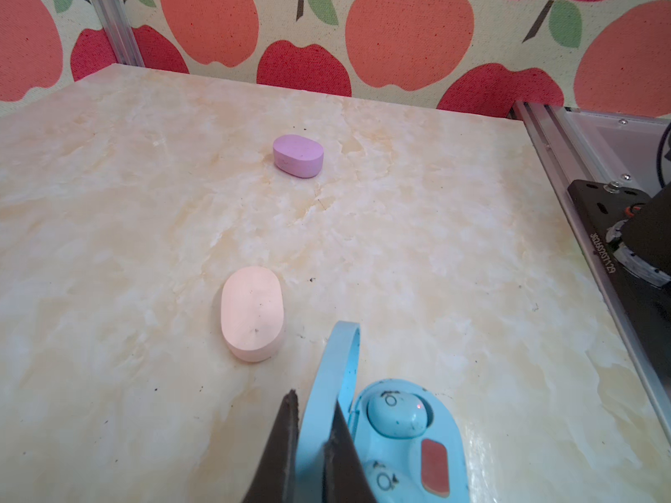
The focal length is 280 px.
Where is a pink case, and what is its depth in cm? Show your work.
Position in the image: (296, 151)
Edge pixels: (273, 148), (322, 163)
Apparent size = √((322 − 273)² + (163 − 148)²) = 51 px
Real size ≈ 5.6 cm
Depth = focal length × real size ÷ apparent size = 280 × 5.6 ÷ 51 = 30.7 cm
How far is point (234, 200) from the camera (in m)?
0.287
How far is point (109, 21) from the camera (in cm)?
52.5
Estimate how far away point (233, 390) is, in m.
0.174
